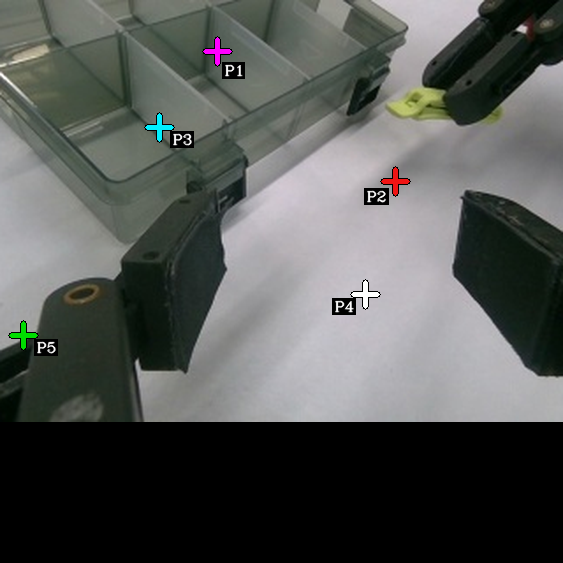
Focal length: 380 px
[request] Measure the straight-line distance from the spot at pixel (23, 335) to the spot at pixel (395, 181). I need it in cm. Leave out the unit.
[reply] 17.2
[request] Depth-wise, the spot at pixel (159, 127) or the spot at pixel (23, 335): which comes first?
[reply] spot at pixel (23, 335)
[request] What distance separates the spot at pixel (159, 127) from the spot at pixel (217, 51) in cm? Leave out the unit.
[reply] 5.3
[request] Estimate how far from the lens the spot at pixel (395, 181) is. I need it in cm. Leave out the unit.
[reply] 20.2
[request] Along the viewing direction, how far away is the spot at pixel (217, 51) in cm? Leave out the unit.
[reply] 19.6
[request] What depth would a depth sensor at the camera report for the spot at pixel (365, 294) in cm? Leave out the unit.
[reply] 16.1
